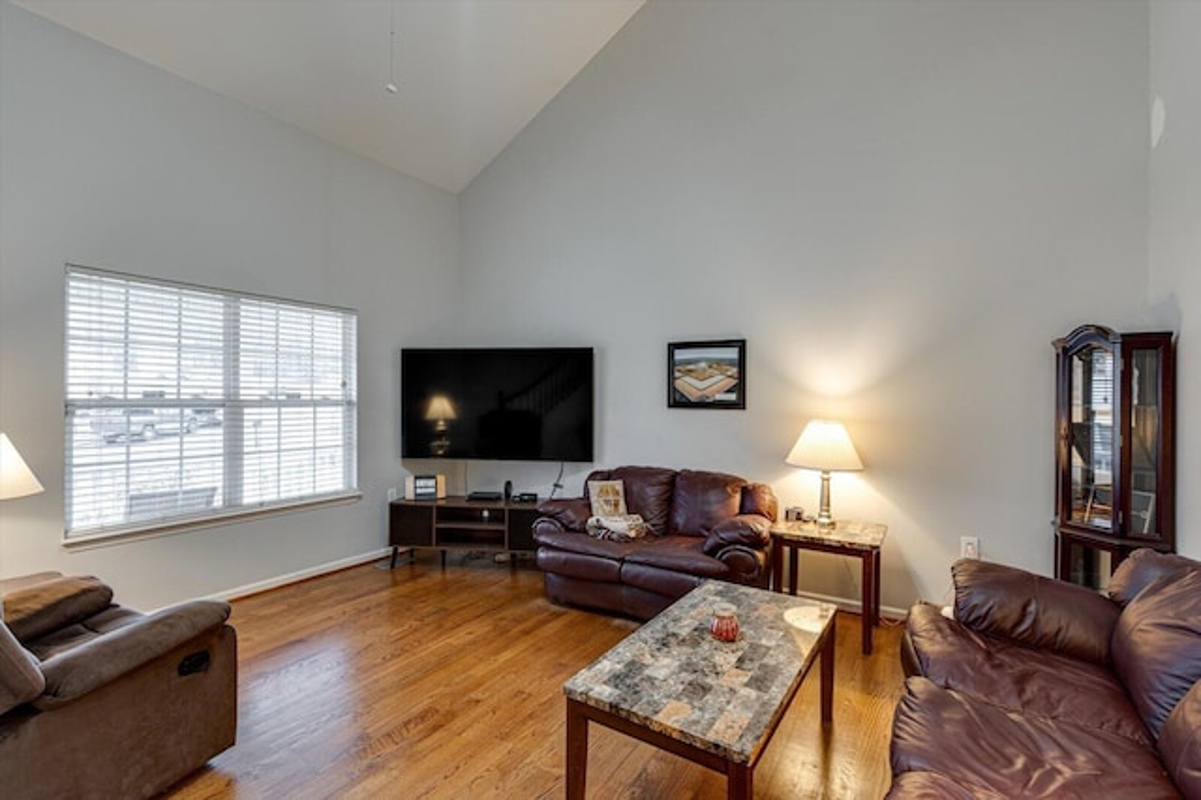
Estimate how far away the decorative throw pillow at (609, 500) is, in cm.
410.2
